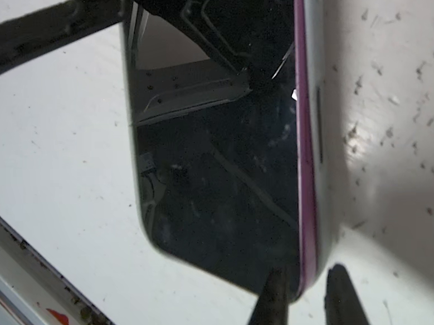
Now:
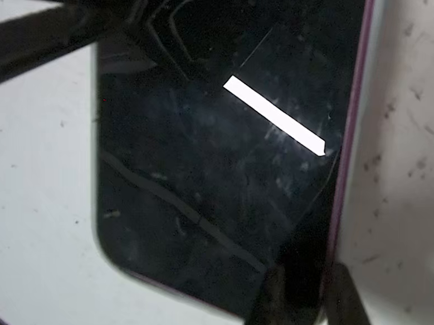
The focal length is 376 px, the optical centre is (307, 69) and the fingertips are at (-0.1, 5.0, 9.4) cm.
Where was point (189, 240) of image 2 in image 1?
[201, 220]
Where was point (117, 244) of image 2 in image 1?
[155, 228]
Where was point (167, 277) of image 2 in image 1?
[192, 255]
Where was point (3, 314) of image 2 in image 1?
[85, 293]
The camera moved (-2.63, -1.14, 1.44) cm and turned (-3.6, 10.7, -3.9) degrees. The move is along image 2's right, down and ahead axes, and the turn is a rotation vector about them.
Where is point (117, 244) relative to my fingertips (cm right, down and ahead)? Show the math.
Match in image 1: (155, 228)
Lens distortion: small
With the camera's turn undone = (155, 228) rotated by (3.6, -10.7, 3.9) degrees = (60, 202)
Shift in x = 60 - 117 = -57 px
Pixels from centre = 60 - 307 = -247 px
Depth = (focal length * move right - pixels from centre * move ahead) / shift = (376 * (-2.63) - (-247) * 1.44) / (-57) = (-988.88 - (-355.68)) / (-57) = -633.2 / (-57) = 11.1 cm
Right of the camera: about -5.6 cm
Down from the camera: about 4.8 cm
Offset = (right, down, depth) - fingertips = (-5.6, 4.8, 11.1) - (-0.1, 5.0, 9.4) = (-5.5, -0.2, 1.7) cm
Between the fingers? no
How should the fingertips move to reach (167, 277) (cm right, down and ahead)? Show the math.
Match in image 1: (192, 255)
Lens distortion: small
With the camera's turn undone = (192, 255) rotated by (3.6, -10.7, 3.9) degrees = (102, 229)
Shift in x = 102 - 167 = -65 px
Pixels from centre = 102 - 307 = -205 px
Depth = (focal length * move right - pixels from centre * move ahead) / shift = (376 * (-2.63) - (-205) * 1.44) / (-65) = (-988.88 - (-295.2)) / (-65) = -693.68 / (-65) = 10.7 cm
Right of the camera: about -4.0 cm
Down from the camera: about 5.6 cm
Offset = (right, down, depth) - fingertips = (-4.0, 5.6, 10.7) - (-0.1, 5.0, 9.4) = (-3.9, 0.6, 1.3) cm
Between the fingers? maybe
